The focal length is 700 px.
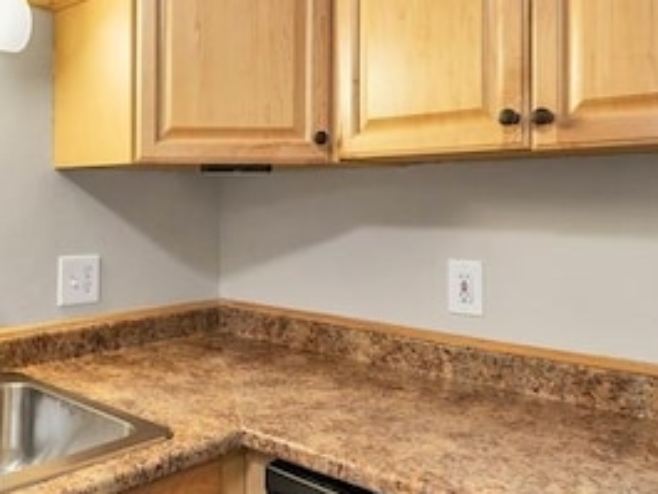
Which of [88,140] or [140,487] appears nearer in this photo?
[140,487]

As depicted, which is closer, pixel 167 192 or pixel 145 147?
pixel 145 147

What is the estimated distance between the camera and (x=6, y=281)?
1.47 m

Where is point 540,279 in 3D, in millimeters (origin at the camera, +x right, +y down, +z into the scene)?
(398, 58, 1570)

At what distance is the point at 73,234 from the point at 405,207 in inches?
31.3

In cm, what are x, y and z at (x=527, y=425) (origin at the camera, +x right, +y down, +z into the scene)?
(32, 30, 136)

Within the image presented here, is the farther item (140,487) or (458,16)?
(458,16)

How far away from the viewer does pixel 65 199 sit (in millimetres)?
1599

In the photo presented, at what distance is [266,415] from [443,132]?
23.4 inches

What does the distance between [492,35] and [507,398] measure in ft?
2.34

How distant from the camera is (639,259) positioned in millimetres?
1465

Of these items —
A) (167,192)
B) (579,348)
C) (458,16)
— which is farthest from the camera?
(167,192)

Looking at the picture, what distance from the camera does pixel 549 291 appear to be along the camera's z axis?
61.5 inches

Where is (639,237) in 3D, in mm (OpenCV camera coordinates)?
(537, -26, 1461)

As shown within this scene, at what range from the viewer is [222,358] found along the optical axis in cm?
172

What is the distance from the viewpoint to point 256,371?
1615mm

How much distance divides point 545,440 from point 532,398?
0.89 ft

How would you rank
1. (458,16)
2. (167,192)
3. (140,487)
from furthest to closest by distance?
(167,192) > (458,16) > (140,487)

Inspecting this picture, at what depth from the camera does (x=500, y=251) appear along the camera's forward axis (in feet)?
5.28

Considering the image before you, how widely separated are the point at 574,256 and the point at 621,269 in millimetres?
82

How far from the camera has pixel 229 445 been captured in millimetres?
1179

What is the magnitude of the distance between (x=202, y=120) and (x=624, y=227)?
0.82 m

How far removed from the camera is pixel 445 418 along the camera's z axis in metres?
1.37
